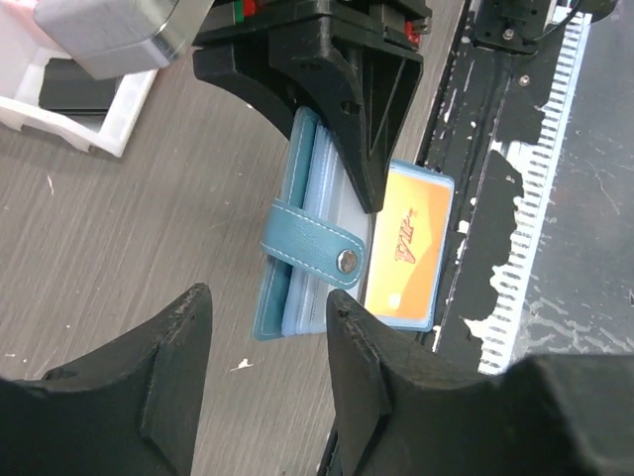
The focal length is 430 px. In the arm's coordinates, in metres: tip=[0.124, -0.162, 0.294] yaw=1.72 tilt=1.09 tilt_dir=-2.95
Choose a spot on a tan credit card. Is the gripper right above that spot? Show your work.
Tan credit card: pixel (408, 240)
Going straight down, the gripper lands at: (273, 300)
Offset right in the image ≈ 0.076 m
Offset up in the image ≈ 0.041 m
Image right, in the arm's axes = (cos(yaw), sin(yaw)) = (cos(1.72), sin(1.72)) = (-0.149, 0.989)
Image up, in the arm's axes = (-sin(yaw), cos(yaw)) = (-0.989, -0.149)
Move = offset right · image right + offset up · image up = 0.076 · (-0.149, 0.989) + 0.041 · (-0.989, -0.149) = (-0.052, 0.069) m
Target = tip + move = (0.124, -0.162) + (-0.052, 0.069) = (0.072, -0.093) m
Distance to move = √((-0.052)² + 0.069²) = 0.086 m
Lined up (within 0.02 m)? 0.086 ≥ 0.02, so no
